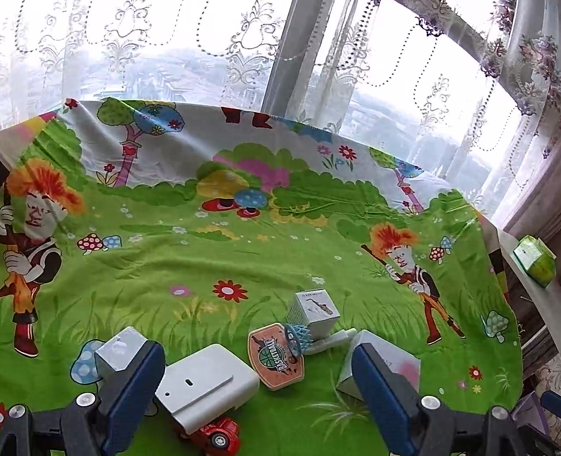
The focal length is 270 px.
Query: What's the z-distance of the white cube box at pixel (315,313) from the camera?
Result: Approximately 26.8cm
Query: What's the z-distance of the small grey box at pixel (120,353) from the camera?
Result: Approximately 17.1cm
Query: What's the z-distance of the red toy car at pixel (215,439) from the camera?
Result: Approximately 14.6cm
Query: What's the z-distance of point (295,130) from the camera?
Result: Approximately 55.7cm
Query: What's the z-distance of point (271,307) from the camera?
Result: Approximately 30.9cm
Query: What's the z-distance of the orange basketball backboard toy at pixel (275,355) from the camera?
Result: Approximately 24.3cm
